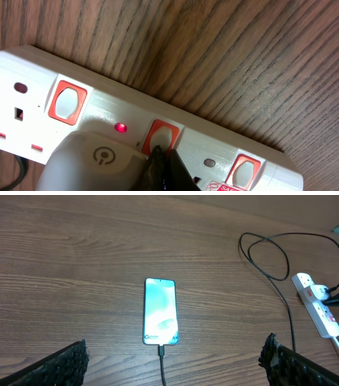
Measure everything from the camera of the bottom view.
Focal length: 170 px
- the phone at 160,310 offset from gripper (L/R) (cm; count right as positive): -2.0
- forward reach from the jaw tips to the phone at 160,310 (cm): 26.3
